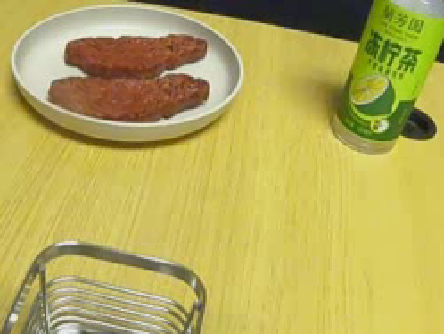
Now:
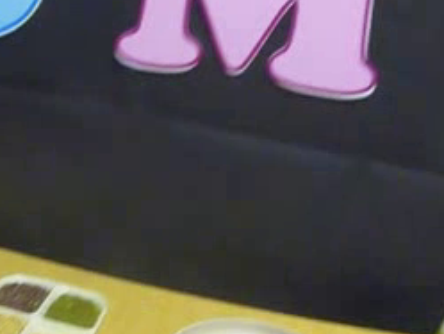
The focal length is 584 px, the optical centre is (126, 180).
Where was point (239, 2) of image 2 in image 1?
out of view
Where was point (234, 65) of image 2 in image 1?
out of view
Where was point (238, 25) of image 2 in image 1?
out of view
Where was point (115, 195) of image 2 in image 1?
out of view
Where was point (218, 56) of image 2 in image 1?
out of view
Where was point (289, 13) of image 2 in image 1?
out of view
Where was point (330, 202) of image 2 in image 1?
out of view
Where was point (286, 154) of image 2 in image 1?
out of view
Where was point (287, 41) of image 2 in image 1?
out of view
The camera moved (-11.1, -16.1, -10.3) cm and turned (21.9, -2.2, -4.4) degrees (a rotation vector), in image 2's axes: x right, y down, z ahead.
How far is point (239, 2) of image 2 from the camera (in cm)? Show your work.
Same point in image 1: out of view, so can't triangulate
Depth ≈ 71.7 cm
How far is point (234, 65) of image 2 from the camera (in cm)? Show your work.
Same point in image 1: out of view, so can't triangulate
Depth ≈ 74.9 cm
